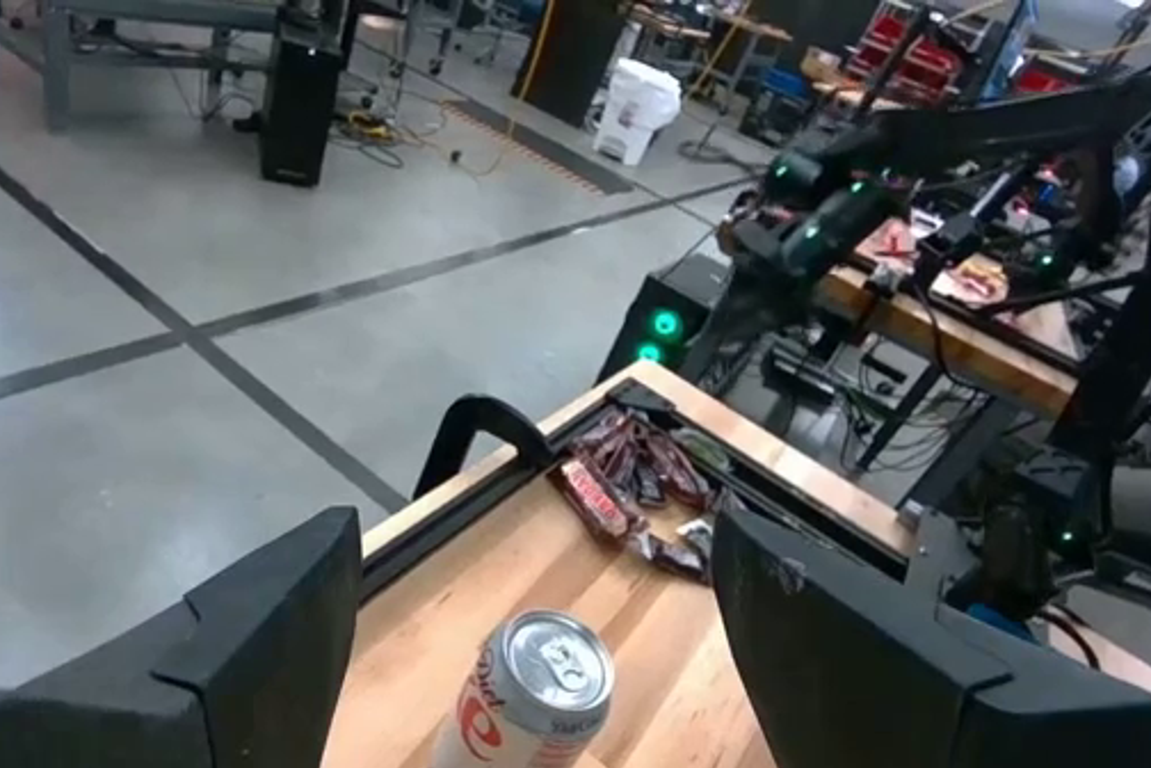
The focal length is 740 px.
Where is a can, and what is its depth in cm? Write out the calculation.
Location: (530, 709)
Edges: (459, 695), (577, 756)
Size in the image = sqrt((577 - 459)^2 + (756 - 695)^2) = 133 px
Real size: about 6.0 cm
Distance = focal length * real size / size in the image = 740 * 6.0 / 133 = 33.4 cm
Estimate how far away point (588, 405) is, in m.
0.736
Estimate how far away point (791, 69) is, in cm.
565.0
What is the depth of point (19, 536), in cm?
145.6
